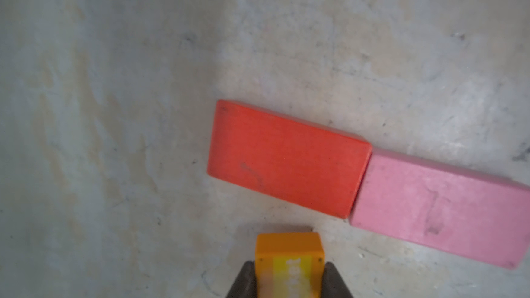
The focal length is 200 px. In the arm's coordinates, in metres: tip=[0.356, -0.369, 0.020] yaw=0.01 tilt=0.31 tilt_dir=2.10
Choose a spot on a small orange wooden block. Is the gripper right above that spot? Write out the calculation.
Small orange wooden block: at (288, 253)
Going straight down, the gripper lands at: (281, 265)
Error right in the picture ≈ 0.005 m
Error up in the picture ≈ 0.016 m
Picture right, in the arm's axes = (cos(yaw), sin(yaw)) = (cos(0.01), sin(0.01)) = (1.000, 0.010)
Picture up, in the arm's axes = (-sin(yaw), cos(yaw)) = (-0.010, 1.000)
Move = error right × picture right + error up × picture up = 0.005 × (1.000, 0.010) + 0.016 × (-0.010, 1.000) = (0.005, 0.016) m
Goal = tip + move = (0.356, -0.369) + (0.005, 0.016) = (0.361, -0.353) m
Distance to move = √(0.005² + 0.016²) = 0.017 m
Lined up (within 0.02 m)? 0.017 < 0.02, so yes
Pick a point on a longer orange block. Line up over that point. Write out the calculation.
Longer orange block: at (301, 161)
Going straight down, the gripper lands at: (281, 265)
Error right in the picture ≈ 0.009 m
Error up in the picture ≈ 0.050 m
Picture right, in the arm's axes = (cos(yaw), sin(yaw)) = (cos(0.01), sin(0.01)) = (1.000, 0.010)
Picture up, in the arm's axes = (-sin(yaw), cos(yaw)) = (-0.010, 1.000)
Move = error right × picture right + error up × picture up = 0.009 × (1.000, 0.010) + 0.050 × (-0.010, 1.000) = (0.008, 0.050) m
Goal = tip + move = (0.356, -0.369) + (0.008, 0.050) = (0.364, -0.319) m
Distance to move = √(0.008² + 0.050²) = 0.051 m
Lined up before moving (within 0.02 m)? 0.051 ≥ 0.02, so no
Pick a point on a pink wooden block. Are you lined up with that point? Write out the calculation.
Pink wooden block: at (467, 213)
Going straight down, the gripper lands at: (281, 265)
Error right in the picture ≈ 0.066 m
Error up in the picture ≈ 0.034 m
Picture right, in the arm's axes = (cos(yaw), sin(yaw)) = (cos(0.01), sin(0.01)) = (1.000, 0.010)
Picture up, in the arm's axes = (-sin(yaw), cos(yaw)) = (-0.010, 1.000)
Move = error right × picture right + error up × picture up = 0.066 × (1.000, 0.010) + 0.034 × (-0.010, 1.000) = (0.066, 0.035) m
Goal = tip + move = (0.356, -0.369) + (0.066, 0.035) = (0.422, -0.334) m
Distance to move = √(0.066² + 0.035²) = 0.075 m
Lined up (within 0.02 m)? 0.075 ≥ 0.02, so no
